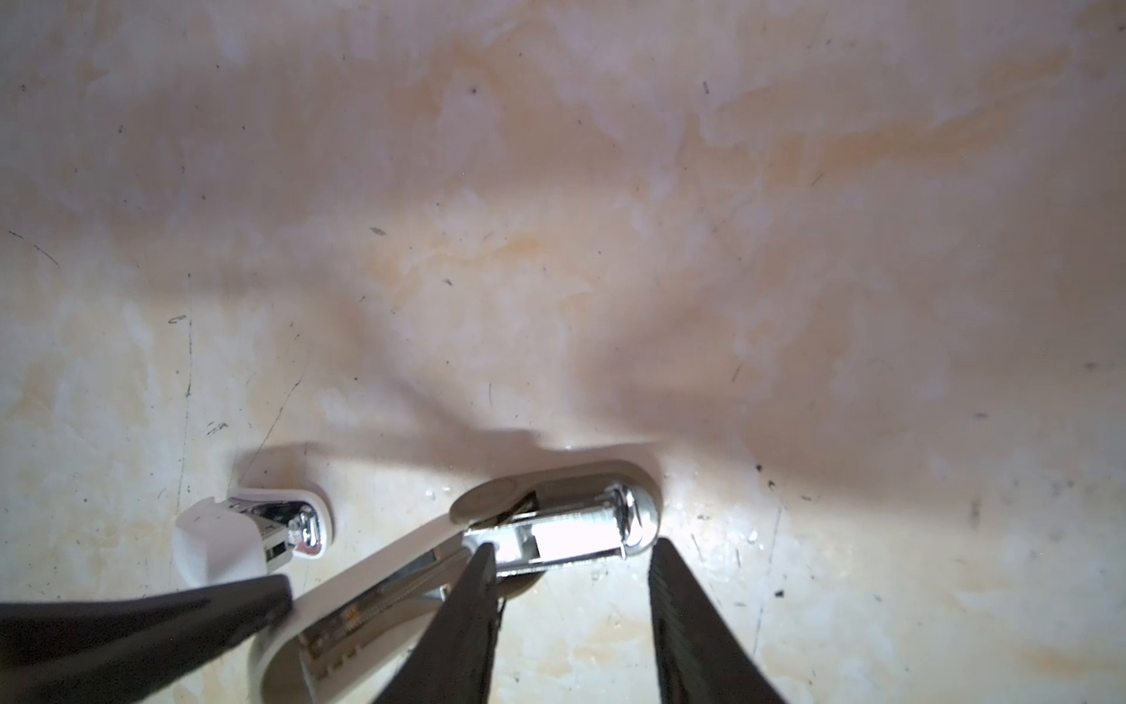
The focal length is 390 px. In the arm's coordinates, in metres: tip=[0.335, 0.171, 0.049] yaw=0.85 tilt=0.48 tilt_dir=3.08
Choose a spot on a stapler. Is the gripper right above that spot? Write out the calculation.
Stapler: pixel (377, 567)
Spot straight below the gripper: (589, 521)
Error right in the picture ≈ -0.056 m
Error up in the picture ≈ -0.009 m
Picture right, in the arm's axes = (cos(yaw), sin(yaw)) = (cos(0.85), sin(0.85)) = (0.660, 0.751)
Picture up, in the arm's axes = (-sin(yaw), cos(yaw)) = (-0.751, 0.660)
Move = error right × picture right + error up × picture up = -0.056 × (0.660, 0.751) + (-0.009) × (-0.751, 0.660) = (-0.030, -0.048) m
New position = tip + move = (0.335, 0.171) + (-0.030, -0.048) = (0.305, 0.123) m
Distance to move = √((-0.030)² + (-0.048)²) = 0.057 m
Lined up (within 0.02 m)? 0.057 ≥ 0.02, so no
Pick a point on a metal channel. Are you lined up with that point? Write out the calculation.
Metal channel: pixel (518, 543)
Spot straight below the gripper: (589, 521)
Error right in the picture ≈ -0.023 m
Error up in the picture ≈ -0.009 m
Picture right, in the arm's axes = (cos(yaw), sin(yaw)) = (cos(0.85), sin(0.85)) = (0.660, 0.751)
Picture up, in the arm's axes = (-sin(yaw), cos(yaw)) = (-0.751, 0.660)
Move = error right × picture right + error up × picture up = -0.023 × (0.660, 0.751) + (-0.009) × (-0.751, 0.660) = (-0.008, -0.023) m
New position = tip + move = (0.335, 0.171) + (-0.008, -0.023) = (0.327, 0.148) m
Distance to move = √((-0.008)² + (-0.023)²) = 0.024 m
Lined up (within 0.02 m)? 0.024 ≥ 0.02, so no
